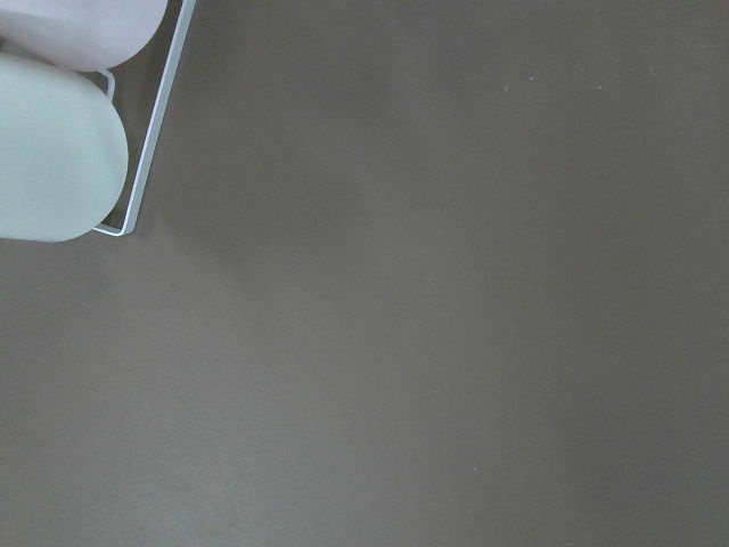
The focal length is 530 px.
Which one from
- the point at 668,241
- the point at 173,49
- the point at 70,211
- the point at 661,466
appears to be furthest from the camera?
the point at 661,466

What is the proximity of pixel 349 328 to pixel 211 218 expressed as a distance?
0.356 ft

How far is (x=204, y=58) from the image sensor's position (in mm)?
304

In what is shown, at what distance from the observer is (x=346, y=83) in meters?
0.309

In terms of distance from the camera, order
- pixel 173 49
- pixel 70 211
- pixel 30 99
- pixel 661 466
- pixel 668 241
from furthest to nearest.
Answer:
1. pixel 661 466
2. pixel 668 241
3. pixel 173 49
4. pixel 70 211
5. pixel 30 99

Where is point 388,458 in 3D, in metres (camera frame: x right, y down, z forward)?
(0.016, 0.121, 0.353)

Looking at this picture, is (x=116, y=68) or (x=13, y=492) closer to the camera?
(x=116, y=68)

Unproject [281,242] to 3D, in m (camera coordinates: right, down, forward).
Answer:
(-0.051, -0.021, 0.325)

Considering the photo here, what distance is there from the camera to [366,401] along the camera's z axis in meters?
0.345

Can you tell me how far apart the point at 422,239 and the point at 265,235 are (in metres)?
0.096

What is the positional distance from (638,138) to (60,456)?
41.6cm

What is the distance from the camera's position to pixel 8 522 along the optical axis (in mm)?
351

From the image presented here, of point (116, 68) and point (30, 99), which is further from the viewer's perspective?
point (116, 68)

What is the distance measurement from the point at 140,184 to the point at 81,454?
0.181 m

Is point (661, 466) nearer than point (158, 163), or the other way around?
point (158, 163)

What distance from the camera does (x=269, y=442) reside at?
1.141 ft

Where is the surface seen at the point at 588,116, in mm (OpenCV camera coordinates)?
(133, -96, 317)

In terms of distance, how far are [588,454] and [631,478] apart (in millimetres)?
37

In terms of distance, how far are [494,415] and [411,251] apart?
0.123m

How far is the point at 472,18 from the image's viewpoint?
12.01 inches

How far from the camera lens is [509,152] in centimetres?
31.9

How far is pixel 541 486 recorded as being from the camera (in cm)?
36.0

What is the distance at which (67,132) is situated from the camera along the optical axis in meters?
0.197
